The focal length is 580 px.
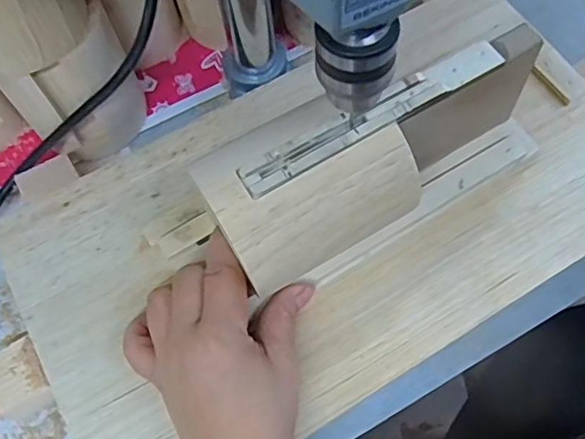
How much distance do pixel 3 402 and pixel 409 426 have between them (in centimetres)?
59.4

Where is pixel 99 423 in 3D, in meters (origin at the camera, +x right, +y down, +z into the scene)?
(-0.105, 0.111, 0.318)

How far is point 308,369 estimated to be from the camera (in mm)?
321

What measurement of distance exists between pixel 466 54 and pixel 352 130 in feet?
0.256

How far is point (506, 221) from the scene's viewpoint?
35.0 centimetres

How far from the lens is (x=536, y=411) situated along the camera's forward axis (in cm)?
42.0

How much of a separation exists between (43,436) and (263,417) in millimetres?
158

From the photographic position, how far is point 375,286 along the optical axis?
33.9 cm

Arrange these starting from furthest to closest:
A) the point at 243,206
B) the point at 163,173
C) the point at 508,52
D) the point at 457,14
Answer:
the point at 457,14 → the point at 163,173 → the point at 508,52 → the point at 243,206

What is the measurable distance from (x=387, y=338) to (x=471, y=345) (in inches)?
2.41

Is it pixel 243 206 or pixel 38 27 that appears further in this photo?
pixel 38 27

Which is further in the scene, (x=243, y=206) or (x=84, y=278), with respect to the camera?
(x=84, y=278)

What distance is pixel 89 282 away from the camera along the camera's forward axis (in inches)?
13.88

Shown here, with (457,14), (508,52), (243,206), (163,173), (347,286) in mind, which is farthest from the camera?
(457,14)

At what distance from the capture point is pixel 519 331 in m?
0.355

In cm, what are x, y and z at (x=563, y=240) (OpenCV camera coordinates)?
(16.2, 1.2, 33.9)

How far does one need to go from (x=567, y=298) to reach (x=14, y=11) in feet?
1.170

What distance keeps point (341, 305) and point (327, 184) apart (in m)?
0.091

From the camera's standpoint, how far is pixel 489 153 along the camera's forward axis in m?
0.353

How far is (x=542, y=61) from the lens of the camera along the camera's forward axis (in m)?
0.385

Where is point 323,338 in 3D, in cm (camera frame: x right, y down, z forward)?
(1.8, 6.8, 32.8)

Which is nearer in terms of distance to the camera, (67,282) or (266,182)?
(266,182)

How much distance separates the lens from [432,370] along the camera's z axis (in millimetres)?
348
